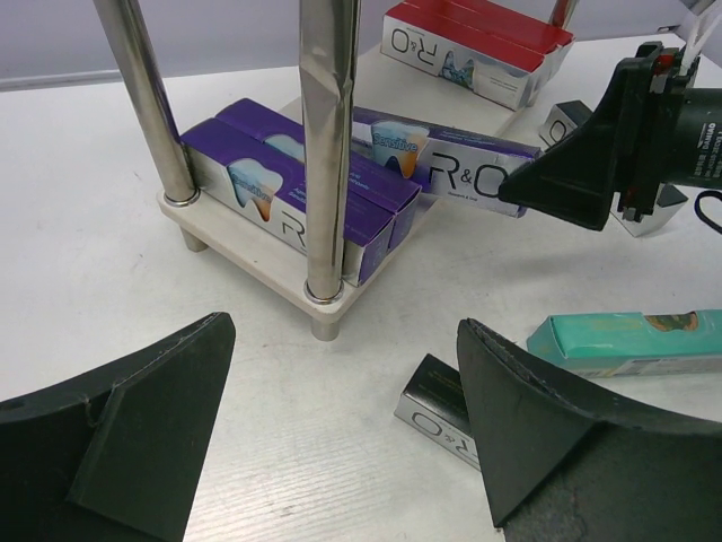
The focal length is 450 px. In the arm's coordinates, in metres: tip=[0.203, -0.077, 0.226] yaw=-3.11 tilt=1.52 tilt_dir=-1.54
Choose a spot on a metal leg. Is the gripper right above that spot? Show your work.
Metal leg: pixel (324, 332)
Where the gripper would land: (331, 475)
Offset right in the picture ≈ -0.012 m
Offset up in the picture ≈ 0.105 m
Picture right, in the arm's axes = (cos(yaw), sin(yaw)) = (cos(-3.11), sin(-3.11)) = (-1.000, -0.032)
Picture up, in the arm's axes = (-sin(yaw), cos(yaw)) = (0.032, -1.000)
Move = offset right × picture right + offset up × picture up = -0.012 × (-1.000, -0.032) + 0.105 × (0.032, -1.000) = (0.015, -0.105) m
Goal = tip + move = (0.203, -0.077) + (0.015, -0.105) = (0.218, -0.182) m
Length of the move = √(0.015² + (-0.105)²) = 0.106 m
Lined up (within 0.02 m)? 0.106 ≥ 0.02, so no
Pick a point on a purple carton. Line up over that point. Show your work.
Purple carton: pixel (252, 177)
Where the gripper would land: (331, 475)
Offset right in the picture ≈ -0.072 m
Offset up in the picture ≈ 0.182 m
Picture right, in the arm's axes = (cos(yaw), sin(yaw)) = (cos(-3.11), sin(-3.11)) = (-1.000, -0.032)
Picture up, in the arm's axes = (-sin(yaw), cos(yaw)) = (0.032, -1.000)
Move = offset right × picture right + offset up × picture up = -0.072 × (-1.000, -0.032) + 0.182 × (0.032, -1.000) = (0.078, -0.180) m
Goal = tip + move = (0.203, -0.077) + (0.078, -0.180) = (0.281, -0.257) m
Length of the move = √(0.078² + (-0.180)²) = 0.196 m
Already lined up (within 0.02 m)? 0.196 ≥ 0.02, so no
